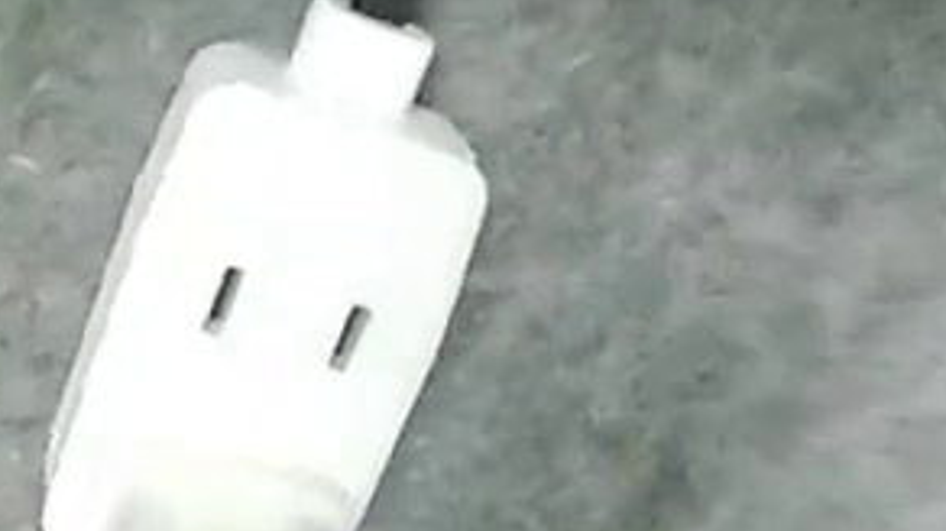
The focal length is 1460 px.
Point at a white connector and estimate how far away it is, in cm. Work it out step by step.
Location: (283, 276)
Endpoints: (82, 350), (394, 447)
Size in pixels = √((394 - 82)² + (447 - 350)²) = 327 px
Physical size ≈ 3.1 cm
Depth = focal length · physical size / size in pixels = 1460 · 3.1 / 327 = 13.8 cm
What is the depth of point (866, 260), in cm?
15.1
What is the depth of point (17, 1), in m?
0.134
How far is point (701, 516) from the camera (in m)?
0.165
